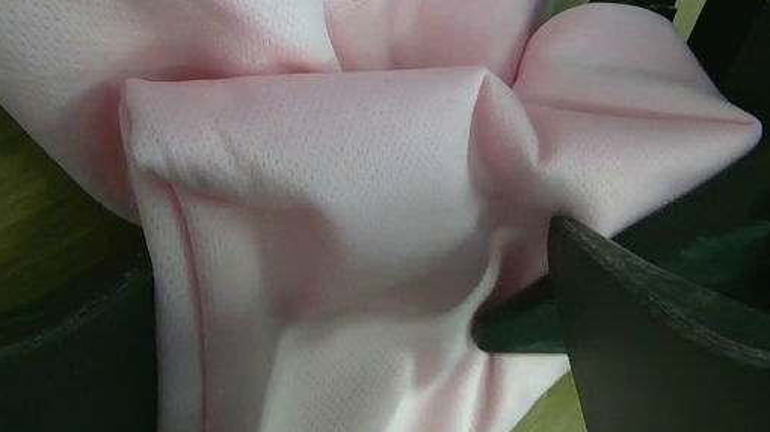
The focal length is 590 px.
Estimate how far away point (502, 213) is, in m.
0.146
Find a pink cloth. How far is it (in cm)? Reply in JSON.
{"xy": [257, 9], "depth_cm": 11.1}
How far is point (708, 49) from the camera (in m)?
0.177
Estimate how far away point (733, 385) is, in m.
0.067
